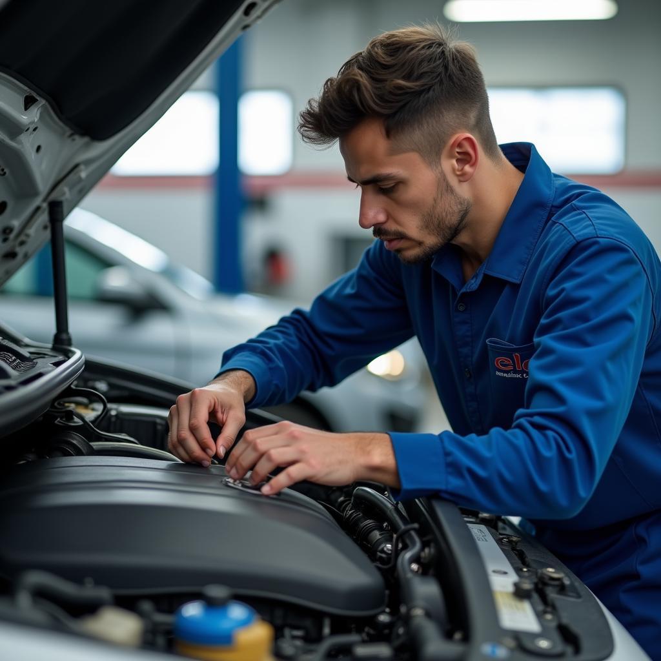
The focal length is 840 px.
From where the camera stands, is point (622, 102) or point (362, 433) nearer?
point (362, 433)

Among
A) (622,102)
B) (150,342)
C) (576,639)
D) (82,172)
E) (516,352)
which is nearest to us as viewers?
(576,639)

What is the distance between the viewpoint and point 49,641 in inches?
32.8

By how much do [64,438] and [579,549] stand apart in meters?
0.99

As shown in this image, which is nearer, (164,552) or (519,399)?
(164,552)

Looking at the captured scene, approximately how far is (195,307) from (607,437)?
119 inches

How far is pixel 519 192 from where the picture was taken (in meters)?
1.60

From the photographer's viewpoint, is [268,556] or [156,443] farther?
[156,443]

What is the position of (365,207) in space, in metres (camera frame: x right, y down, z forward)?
(0.07, -0.23, 1.57)

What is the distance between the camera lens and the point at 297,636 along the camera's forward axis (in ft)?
3.67

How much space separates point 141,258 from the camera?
4348mm

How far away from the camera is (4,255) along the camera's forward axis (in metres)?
1.85

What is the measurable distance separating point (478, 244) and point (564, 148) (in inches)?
324

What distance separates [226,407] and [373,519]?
34 cm

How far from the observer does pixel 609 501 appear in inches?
59.9

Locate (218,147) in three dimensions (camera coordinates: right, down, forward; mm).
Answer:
(-869, -1420, 6512)

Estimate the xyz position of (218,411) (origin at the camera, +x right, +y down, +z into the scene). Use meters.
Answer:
(-0.21, 0.15, 1.57)

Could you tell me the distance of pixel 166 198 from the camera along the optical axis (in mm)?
9945

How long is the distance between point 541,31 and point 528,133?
3.85ft

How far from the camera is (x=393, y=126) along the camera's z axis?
1.50m

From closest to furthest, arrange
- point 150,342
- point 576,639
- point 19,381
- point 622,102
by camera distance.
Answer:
point 576,639 < point 19,381 < point 150,342 < point 622,102

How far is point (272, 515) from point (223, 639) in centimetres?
31

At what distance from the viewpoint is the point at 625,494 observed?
1.52m
